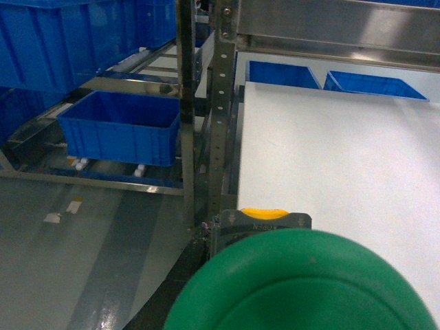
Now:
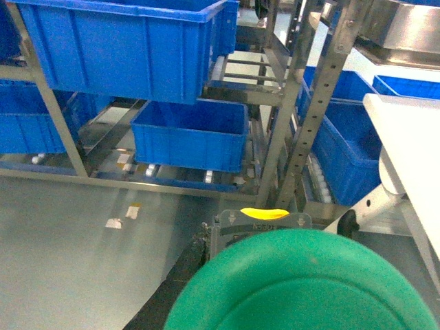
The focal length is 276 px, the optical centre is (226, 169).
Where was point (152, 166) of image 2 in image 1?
[84, 160]
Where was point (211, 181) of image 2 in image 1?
[142, 175]
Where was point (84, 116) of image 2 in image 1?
[29, 111]
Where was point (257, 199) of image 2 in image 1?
[184, 193]
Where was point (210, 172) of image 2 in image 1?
[141, 166]
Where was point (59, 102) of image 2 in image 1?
out of view
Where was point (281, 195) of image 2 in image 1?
[210, 189]
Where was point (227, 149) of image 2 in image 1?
[155, 143]
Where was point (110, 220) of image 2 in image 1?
[49, 214]
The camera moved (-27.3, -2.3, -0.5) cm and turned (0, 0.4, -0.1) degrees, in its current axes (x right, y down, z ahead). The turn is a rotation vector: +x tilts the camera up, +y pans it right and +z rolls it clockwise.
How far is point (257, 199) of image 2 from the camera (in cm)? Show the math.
In image 1: (184, 193)
Lens distortion: small
Corrected for the turn = (184, 193) rotated by (0, -0.4, 0.1) degrees = (182, 193)
Disparity in x = 182 − 257 = -75 px
Pixels from centre = 182 − 226 = -44 px
Depth = (focal length × move right − pixels from centre × move ahead) / disparity = (276 × (-27.3) − (-44) × (-0.5)) / (-75) = (-7534.8 − 22) / (-75) = -7556.8 / (-75) = 100.8 cm
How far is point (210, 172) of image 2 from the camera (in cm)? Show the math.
In image 1: (141, 166)
Lens distortion: small
Corrected for the turn = (141, 166) rotated by (0, -0.4, 0.1) degrees = (139, 166)
Disparity in x = 139 − 210 = -71 px
Pixels from centre = 139 − 226 = -87 px
Depth = (focal length × move right − pixels from centre × move ahead) / disparity = (276 × (-27.3) − (-87) × (-0.5)) / (-71) = (-7534.8 − 43.5) / (-71) = -7578.3 / (-71) = 106.7 cm
